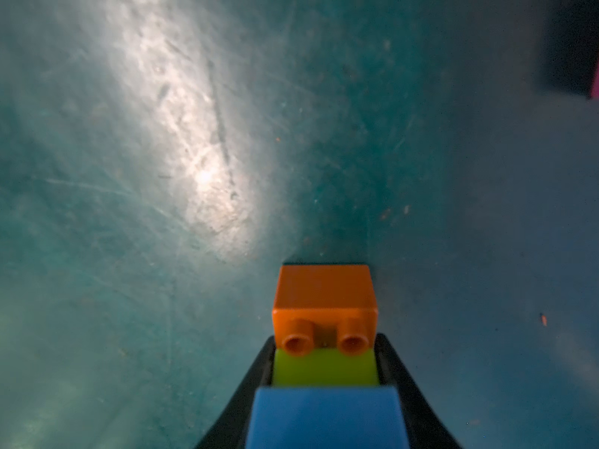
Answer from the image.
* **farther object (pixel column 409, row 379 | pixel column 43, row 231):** Pixel column 43, row 231.
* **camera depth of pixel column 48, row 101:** 0.071 m.
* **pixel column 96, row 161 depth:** 0.078 m.
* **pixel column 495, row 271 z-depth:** 0.087 m.
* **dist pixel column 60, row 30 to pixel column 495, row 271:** 0.144 m.
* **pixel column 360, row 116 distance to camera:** 0.067 m.
